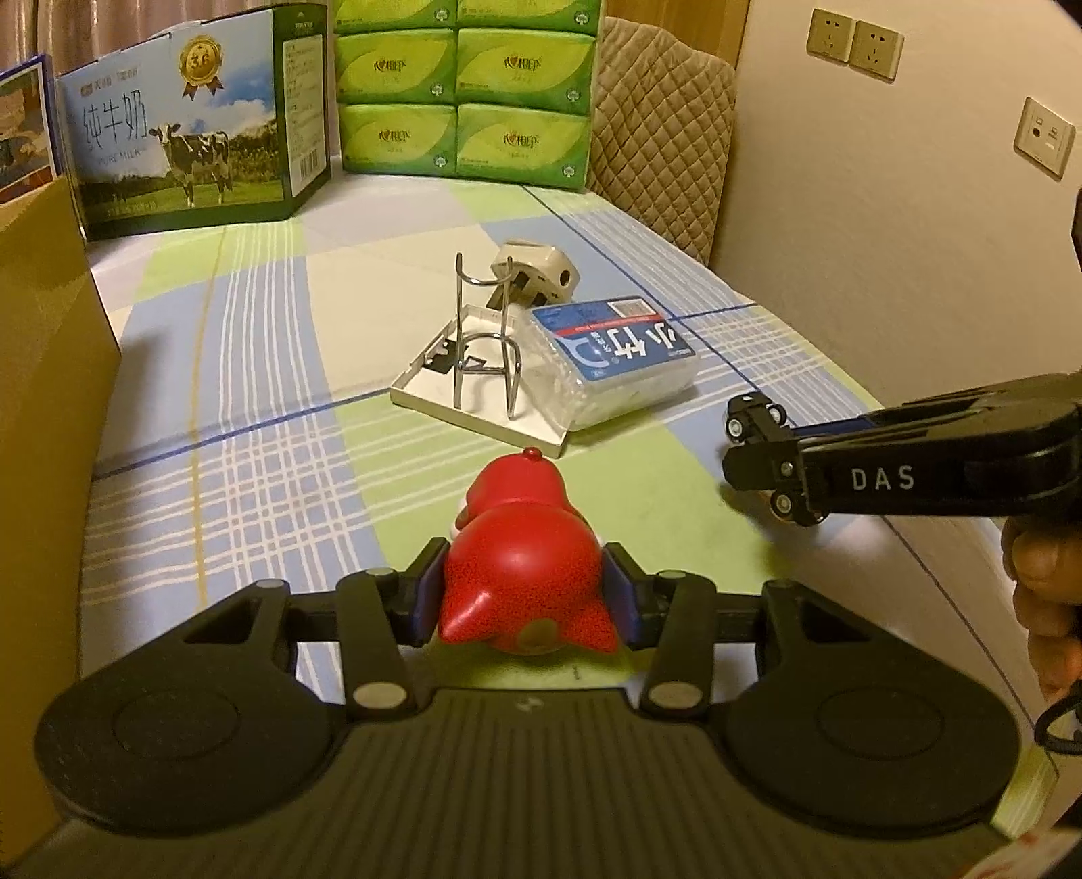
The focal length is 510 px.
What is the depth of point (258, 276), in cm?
31.7
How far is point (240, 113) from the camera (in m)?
0.31
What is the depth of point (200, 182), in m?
0.34
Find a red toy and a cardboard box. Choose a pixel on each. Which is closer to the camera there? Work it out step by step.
Red toy: at (524, 556), depth ≈ 12.2 cm
Cardboard box: at (201, 123), depth ≈ 30.4 cm
Compare the depths: 12.2 < 30.4
Closer: red toy
